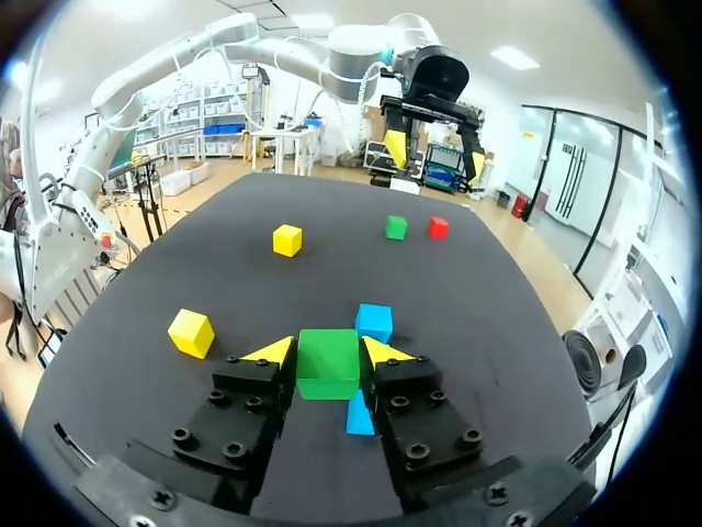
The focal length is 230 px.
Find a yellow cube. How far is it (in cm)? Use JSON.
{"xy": [191, 332], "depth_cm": 15.9}
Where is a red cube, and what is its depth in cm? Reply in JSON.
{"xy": [437, 224], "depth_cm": 40.4}
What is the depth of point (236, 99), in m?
3.234
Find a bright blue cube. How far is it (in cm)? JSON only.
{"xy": [374, 318], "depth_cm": 20.3}
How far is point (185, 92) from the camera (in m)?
3.072
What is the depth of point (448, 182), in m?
3.620
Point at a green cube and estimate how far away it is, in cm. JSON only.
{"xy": [327, 351], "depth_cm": 10.1}
